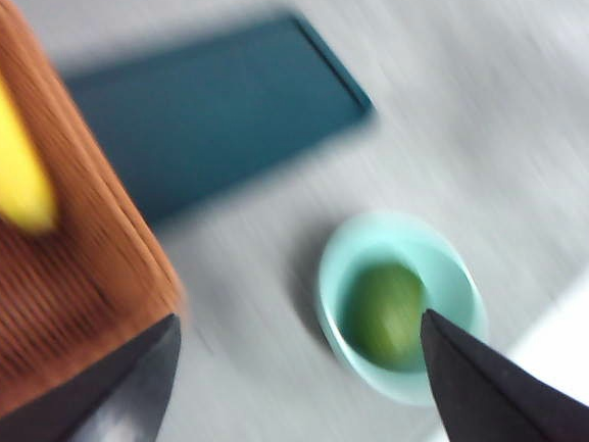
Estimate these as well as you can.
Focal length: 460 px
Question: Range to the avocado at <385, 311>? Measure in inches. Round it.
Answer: 12 in

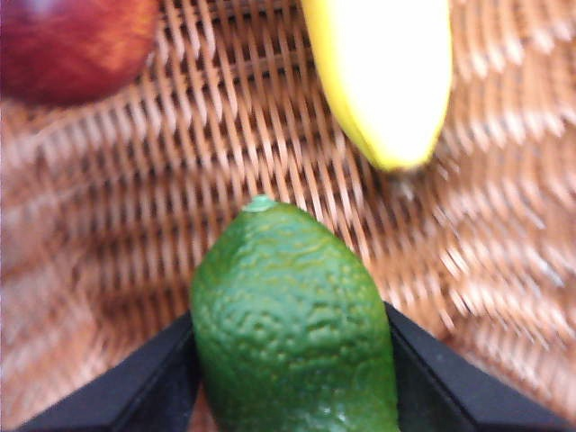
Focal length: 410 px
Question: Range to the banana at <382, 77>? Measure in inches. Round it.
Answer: 5 in

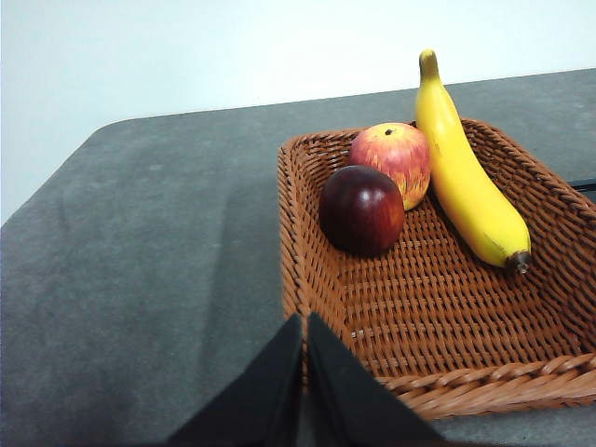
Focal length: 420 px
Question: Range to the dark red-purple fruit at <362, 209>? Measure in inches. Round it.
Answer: 12 in

